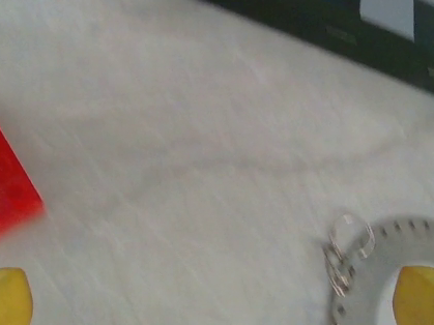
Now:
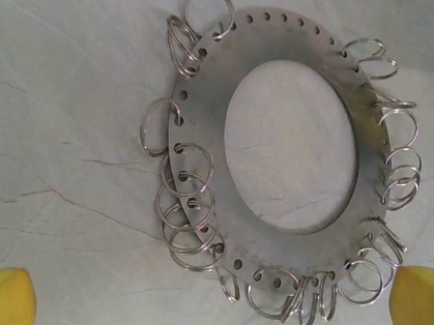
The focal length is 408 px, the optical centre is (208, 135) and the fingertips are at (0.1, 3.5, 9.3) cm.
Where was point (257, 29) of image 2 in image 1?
[391, 240]
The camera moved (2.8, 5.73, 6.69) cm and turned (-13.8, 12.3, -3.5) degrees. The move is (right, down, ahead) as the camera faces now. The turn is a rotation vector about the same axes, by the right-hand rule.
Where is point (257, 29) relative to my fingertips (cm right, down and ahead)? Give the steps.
Match in image 1: (391, 240)
Lens distortion: small
Without the rotation = (391, 240) rotated by (13.8, -12.3, 3.5) degrees = (286, 143)
Parallax in y = 143 - 29 = 114 px
Pixels from centre = 143 - 135 = 8 px
Depth = (focal length * move down - pixels from centre * move ahead) / parallax = (408 * 5.73 - 8 * 6.69) / 114 = (2337.84 - 53.52) / 114 = 2284.32 / 114 = 20.0 cm
Right of the camera = (x - centre x) * depth / focal length = (257 - 208) * 20.0 / 408 = 2.4 cm
Down from the camera = (y - centre y) * depth / focal length = (29 - 135) * 20.0 / 408 = -5.2 cm
Offset = (right, down, depth) - fingertips = (2.4, -5.2, 20.0) - (0.1, 3.5, 9.3) = (2.3, -8.7, 10.7) cm
Between the fingers? no
